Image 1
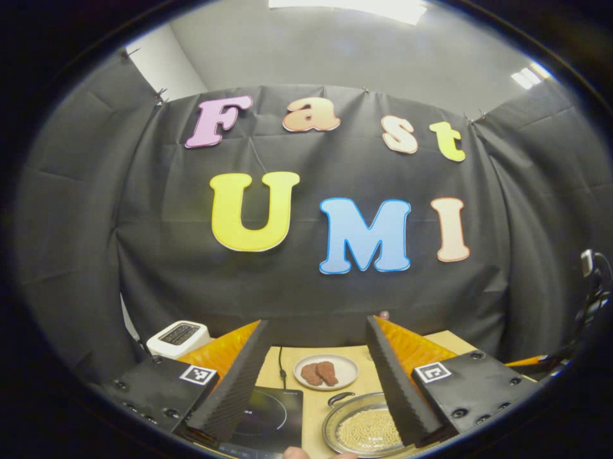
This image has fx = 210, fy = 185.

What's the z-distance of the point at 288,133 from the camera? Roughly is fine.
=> 730 mm
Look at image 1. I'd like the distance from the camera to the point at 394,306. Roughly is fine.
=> 724 mm
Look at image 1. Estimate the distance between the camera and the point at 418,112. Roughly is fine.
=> 756 mm
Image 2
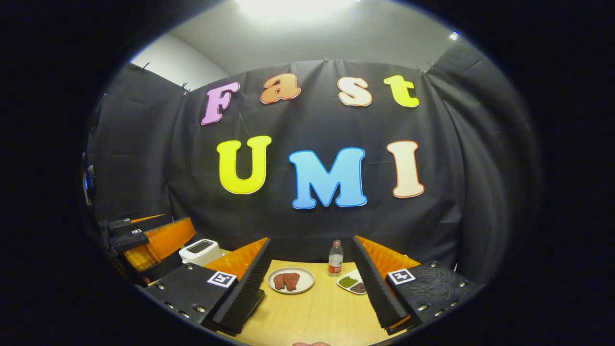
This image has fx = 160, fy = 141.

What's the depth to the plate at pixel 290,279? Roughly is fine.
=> 515 mm
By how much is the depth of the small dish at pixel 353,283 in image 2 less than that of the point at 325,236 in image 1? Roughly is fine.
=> 260 mm
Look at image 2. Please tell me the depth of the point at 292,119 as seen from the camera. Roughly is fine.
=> 740 mm
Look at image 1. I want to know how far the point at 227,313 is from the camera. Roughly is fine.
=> 702 mm
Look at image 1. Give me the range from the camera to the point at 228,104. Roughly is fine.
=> 735 mm
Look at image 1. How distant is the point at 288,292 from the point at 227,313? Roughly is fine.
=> 274 mm
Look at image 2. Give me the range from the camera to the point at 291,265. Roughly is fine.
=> 665 mm
